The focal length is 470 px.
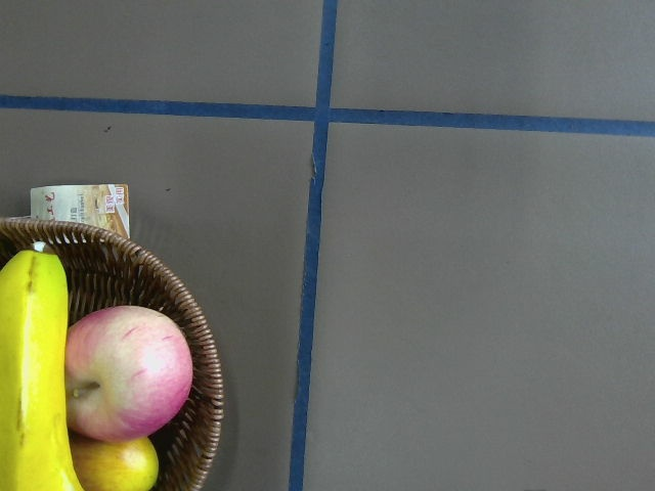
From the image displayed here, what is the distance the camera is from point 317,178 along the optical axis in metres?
0.340

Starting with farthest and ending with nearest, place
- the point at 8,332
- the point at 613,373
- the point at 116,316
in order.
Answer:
the point at 613,373 > the point at 116,316 > the point at 8,332

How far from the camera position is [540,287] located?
0.327 metres

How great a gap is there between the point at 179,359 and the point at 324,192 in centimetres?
14.8

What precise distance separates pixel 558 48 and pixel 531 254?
14.3 cm

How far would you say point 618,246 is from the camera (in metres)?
0.322

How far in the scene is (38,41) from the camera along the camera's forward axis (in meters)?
0.358

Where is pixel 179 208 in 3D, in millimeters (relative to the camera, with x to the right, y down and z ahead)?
(-110, -26, 348)

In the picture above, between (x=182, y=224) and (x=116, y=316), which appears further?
(x=182, y=224)

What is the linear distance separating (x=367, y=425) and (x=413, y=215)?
0.501 ft

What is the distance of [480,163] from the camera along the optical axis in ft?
1.081

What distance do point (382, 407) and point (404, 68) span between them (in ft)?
0.791

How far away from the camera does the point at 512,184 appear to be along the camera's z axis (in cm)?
32.8

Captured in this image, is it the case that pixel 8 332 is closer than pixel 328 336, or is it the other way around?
pixel 8 332

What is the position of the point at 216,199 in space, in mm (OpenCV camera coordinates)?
(-82, -32, 346)

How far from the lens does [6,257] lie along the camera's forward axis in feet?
1.123

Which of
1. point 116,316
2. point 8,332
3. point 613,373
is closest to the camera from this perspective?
point 8,332

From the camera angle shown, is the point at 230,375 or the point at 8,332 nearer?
the point at 8,332

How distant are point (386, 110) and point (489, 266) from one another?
0.131m

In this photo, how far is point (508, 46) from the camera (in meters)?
0.328

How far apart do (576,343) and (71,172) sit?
38.5 cm

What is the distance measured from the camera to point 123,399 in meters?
0.262

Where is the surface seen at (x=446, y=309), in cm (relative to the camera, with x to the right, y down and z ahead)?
(8.3, 4.6, 33.2)
